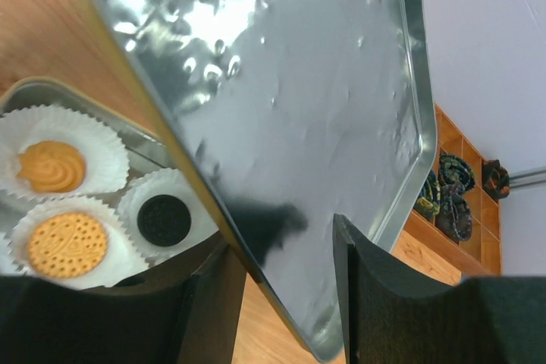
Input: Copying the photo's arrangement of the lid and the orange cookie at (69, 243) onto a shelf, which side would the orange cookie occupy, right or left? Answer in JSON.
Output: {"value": "left"}
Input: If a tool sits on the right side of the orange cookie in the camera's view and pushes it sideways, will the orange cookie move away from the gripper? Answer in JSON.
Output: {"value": "yes"}
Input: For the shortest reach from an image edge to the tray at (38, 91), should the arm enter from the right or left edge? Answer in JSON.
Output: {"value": "left"}
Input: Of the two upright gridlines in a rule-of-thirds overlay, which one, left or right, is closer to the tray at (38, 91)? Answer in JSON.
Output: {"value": "left"}
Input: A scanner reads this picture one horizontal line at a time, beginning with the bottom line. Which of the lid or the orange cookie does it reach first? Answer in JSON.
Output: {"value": "the orange cookie"}
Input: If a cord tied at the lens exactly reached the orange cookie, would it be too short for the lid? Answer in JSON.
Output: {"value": "no"}
